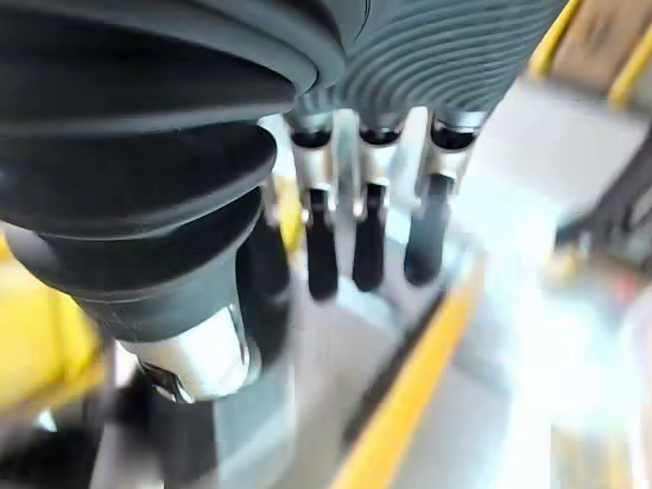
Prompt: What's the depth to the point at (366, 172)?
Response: 121 mm

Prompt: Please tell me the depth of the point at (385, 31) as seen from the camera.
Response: 62 mm

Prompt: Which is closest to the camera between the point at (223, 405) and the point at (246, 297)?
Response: the point at (246, 297)

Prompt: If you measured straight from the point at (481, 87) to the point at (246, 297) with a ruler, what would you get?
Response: 91 mm

